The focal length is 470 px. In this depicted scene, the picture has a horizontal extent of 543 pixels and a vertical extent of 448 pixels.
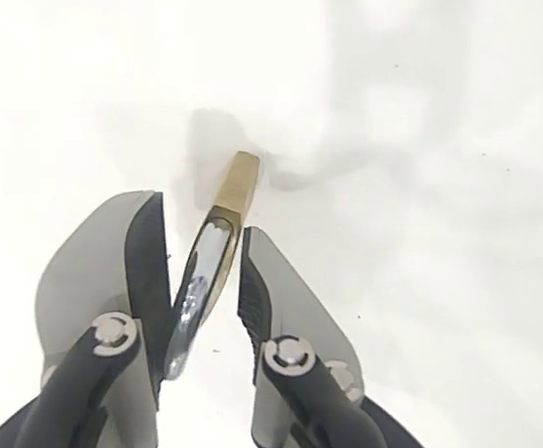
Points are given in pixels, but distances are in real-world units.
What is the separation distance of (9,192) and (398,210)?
0.137m

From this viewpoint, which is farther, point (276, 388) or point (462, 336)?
point (462, 336)

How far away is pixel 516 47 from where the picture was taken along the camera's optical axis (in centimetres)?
12.0

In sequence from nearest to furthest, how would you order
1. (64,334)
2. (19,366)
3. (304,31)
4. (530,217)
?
1. (64,334)
2. (304,31)
3. (530,217)
4. (19,366)

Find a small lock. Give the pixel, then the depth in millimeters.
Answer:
[241,184], 132 millimeters

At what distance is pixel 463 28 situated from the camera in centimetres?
11.9

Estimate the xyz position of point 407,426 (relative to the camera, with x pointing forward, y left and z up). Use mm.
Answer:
(202, -58, -86)

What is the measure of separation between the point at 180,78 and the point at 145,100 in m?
0.014

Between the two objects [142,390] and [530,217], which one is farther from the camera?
[530,217]

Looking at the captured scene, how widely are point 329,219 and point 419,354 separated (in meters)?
0.068

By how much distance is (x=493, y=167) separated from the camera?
137 millimetres

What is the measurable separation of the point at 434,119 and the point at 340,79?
0.027 metres

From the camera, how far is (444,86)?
0.415 feet

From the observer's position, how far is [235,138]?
0.462 feet

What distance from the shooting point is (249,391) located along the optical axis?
0.671 ft

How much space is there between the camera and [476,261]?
155 mm

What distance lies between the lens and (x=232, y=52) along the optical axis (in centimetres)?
12.7

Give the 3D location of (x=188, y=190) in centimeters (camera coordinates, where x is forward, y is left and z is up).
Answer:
(15.3, 2.7, 1.1)
